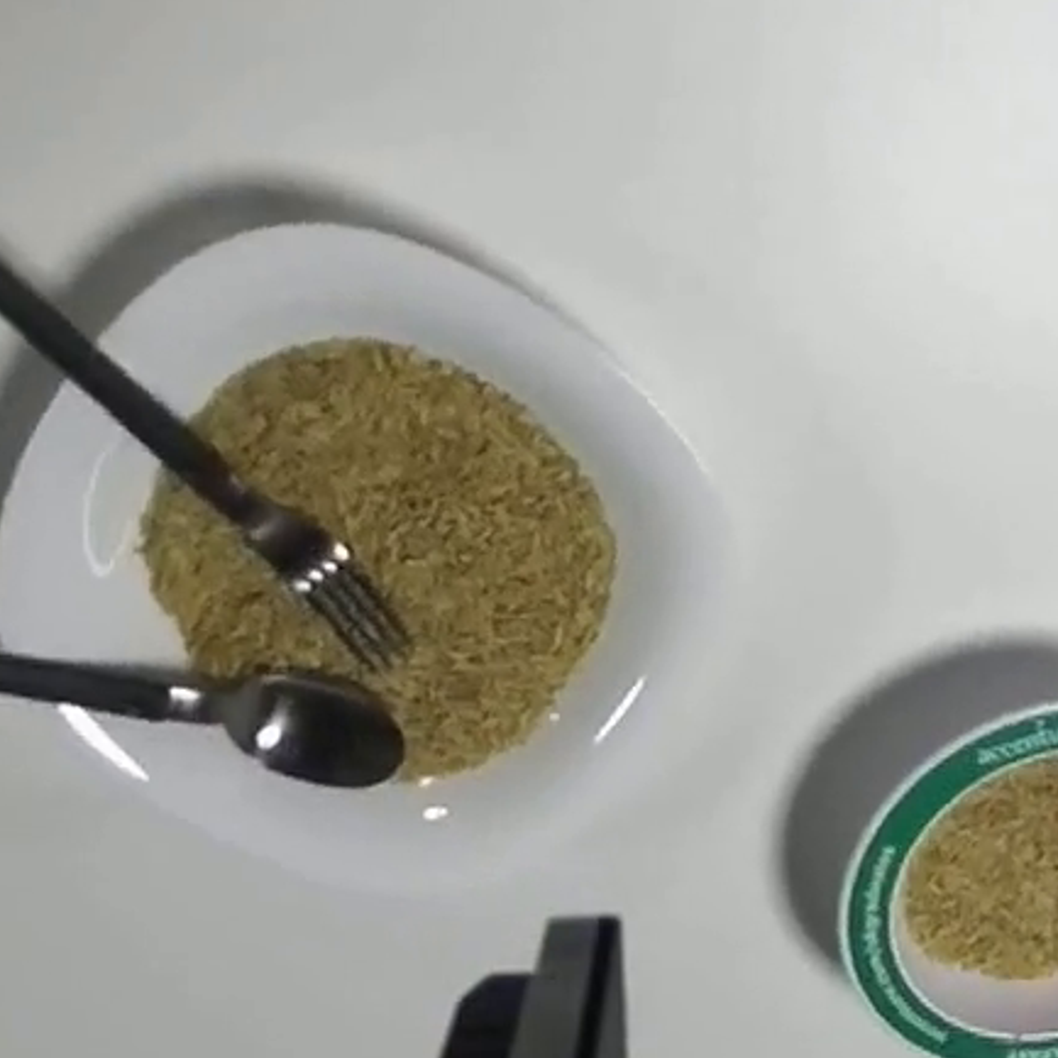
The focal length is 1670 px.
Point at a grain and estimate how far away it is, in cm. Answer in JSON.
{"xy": [355, 426], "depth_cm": 52.3}
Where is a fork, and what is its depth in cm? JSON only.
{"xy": [291, 543], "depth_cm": 53.0}
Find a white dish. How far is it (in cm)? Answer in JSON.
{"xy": [313, 279], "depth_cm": 48.4}
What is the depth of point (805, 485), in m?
0.57
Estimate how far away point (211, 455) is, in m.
0.50
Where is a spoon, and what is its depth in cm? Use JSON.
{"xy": [301, 719], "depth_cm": 55.9}
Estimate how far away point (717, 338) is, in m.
0.54
